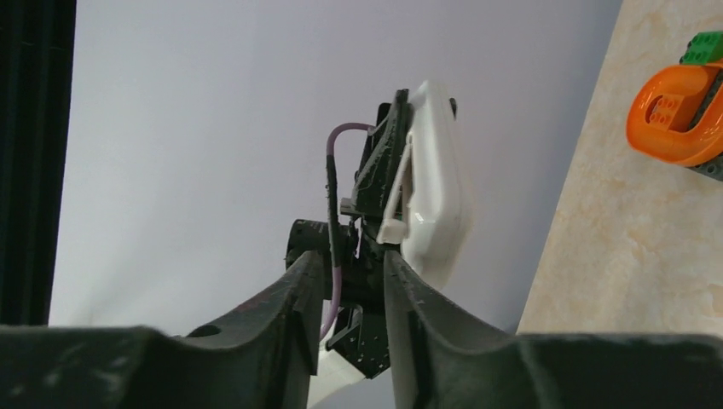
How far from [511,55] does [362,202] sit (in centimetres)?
54.6

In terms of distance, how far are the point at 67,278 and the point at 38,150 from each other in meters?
1.543

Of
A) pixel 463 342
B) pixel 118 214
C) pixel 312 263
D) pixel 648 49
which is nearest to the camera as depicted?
pixel 463 342

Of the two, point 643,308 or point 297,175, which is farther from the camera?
point 297,175

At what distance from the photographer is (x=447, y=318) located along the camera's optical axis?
0.081 m

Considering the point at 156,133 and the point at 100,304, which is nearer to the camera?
the point at 156,133

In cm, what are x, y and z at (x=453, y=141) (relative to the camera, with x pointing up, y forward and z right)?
(2.9, 16.4, 4.1)

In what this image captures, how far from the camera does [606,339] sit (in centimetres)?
3.4

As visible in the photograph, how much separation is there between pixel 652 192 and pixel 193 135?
0.718 m

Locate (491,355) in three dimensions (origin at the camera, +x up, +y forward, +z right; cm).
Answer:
(-1.5, 3.7, 1.3)

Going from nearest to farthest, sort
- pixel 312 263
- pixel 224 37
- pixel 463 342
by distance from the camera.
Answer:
pixel 463 342
pixel 312 263
pixel 224 37

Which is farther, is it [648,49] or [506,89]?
[506,89]

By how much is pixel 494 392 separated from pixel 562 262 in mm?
622

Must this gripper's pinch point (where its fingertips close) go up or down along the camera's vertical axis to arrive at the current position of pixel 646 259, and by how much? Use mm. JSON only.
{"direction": "down", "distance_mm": 39}

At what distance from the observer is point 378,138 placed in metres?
0.284

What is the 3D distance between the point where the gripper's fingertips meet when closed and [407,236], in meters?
0.024

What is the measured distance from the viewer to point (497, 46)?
64.7cm

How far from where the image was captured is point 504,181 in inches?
27.09

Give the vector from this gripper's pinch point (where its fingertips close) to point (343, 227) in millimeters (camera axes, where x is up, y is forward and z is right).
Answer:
(1, 190, -13)

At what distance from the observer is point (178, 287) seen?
2.464 feet

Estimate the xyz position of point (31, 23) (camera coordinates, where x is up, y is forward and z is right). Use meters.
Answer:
(0.857, 1.704, -1.539)

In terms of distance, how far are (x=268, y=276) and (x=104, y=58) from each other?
20.01 inches

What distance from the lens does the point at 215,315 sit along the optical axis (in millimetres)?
759

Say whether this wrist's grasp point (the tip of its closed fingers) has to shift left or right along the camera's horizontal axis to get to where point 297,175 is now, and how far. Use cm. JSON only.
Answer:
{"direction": "left", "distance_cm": 11.9}

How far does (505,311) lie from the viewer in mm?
734

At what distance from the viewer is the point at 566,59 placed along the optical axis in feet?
2.115

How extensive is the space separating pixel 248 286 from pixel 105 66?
0.492 m
